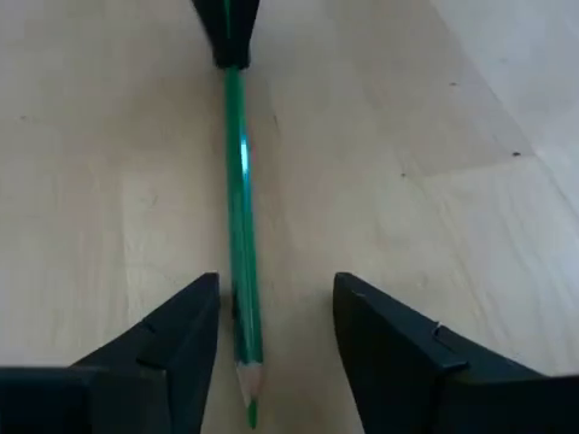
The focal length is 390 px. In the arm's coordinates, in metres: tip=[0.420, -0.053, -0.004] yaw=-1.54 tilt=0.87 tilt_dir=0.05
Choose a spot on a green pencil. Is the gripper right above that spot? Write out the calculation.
Green pencil: pixel (239, 217)
Spot straight below the gripper: (276, 290)
Offset right in the image: about -0.010 m
Offset up in the image: about 0.021 m
Image right, in the arm's axes = (cos(yaw), sin(yaw)) = (cos(-1.54), sin(-1.54)) = (0.031, -1.000)
Image up, in the arm's axes = (-sin(yaw), cos(yaw)) = (1.000, 0.031)
Move = offset right * image right + offset up * image up = -0.010 * (0.031, -1.000) + 0.021 * (1.000, 0.031) = (0.021, 0.011) m
Target = tip + move = (0.420, -0.053) + (0.021, 0.011) = (0.441, -0.042) m
Distance to move = sqrt(0.021^2 + 0.011^2) = 0.024 m
Lined up (within 0.02 m)? 0.024 >= 0.02, so no
